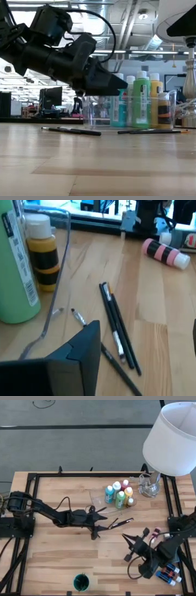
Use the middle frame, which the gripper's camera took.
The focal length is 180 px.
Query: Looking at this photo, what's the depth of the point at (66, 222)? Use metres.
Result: 0.494 metres.
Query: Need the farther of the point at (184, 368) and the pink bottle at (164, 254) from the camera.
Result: The pink bottle at (164, 254).
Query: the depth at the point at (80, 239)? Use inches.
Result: 17.4 inches.
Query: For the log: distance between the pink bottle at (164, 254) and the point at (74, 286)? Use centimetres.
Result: 18.9 centimetres.
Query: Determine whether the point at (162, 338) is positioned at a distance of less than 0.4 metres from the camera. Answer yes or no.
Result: Yes.
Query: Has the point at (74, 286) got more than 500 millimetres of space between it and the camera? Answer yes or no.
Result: No.
